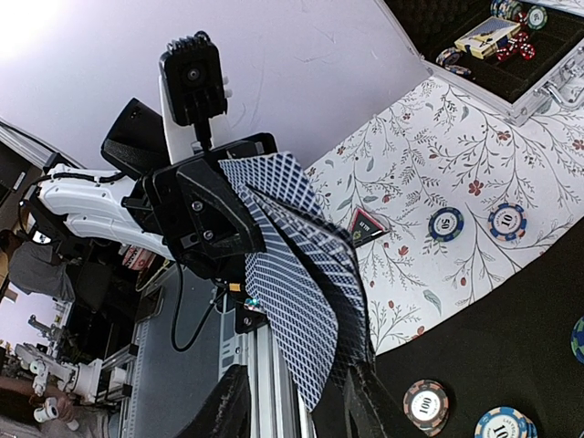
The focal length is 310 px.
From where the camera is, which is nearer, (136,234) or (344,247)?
(344,247)

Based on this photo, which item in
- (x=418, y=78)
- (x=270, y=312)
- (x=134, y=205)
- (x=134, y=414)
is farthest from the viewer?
(x=134, y=414)

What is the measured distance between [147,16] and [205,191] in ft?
1.380

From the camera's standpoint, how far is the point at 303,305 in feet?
0.376

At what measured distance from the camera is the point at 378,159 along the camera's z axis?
423 millimetres

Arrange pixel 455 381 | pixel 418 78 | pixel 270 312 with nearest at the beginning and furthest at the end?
1. pixel 270 312
2. pixel 455 381
3. pixel 418 78

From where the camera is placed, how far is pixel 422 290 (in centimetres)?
28.0

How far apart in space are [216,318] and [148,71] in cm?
43.9

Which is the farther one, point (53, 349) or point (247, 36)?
point (53, 349)

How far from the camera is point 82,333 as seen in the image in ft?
8.353

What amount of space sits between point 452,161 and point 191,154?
0.931 feet

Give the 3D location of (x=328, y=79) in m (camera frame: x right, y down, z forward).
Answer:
(0.058, -0.235, 0.494)

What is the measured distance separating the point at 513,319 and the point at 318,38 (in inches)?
18.31

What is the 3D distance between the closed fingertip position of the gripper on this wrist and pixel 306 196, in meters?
0.059

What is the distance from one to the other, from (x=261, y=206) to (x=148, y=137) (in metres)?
0.173

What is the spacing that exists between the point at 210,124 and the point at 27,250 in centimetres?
269.8

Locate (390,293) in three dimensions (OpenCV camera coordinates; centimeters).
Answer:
(9.9, 7.8, 30.5)

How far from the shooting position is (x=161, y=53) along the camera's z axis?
43.5 cm

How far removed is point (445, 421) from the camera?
0.193 metres

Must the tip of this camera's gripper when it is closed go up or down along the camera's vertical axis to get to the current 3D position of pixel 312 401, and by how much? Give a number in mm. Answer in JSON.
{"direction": "down", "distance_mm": 23}

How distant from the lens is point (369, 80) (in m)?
0.495

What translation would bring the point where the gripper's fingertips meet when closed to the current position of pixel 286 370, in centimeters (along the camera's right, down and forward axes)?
(-1.1, 13.2, 25.2)

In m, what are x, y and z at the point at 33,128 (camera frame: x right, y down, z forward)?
(-0.551, -0.189, 0.477)

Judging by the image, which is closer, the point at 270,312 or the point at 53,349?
the point at 270,312

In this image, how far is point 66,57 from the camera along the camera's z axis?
0.403 metres

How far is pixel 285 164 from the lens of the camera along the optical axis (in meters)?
0.099

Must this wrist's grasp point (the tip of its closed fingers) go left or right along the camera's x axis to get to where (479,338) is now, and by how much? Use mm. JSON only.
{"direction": "right", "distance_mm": 153}
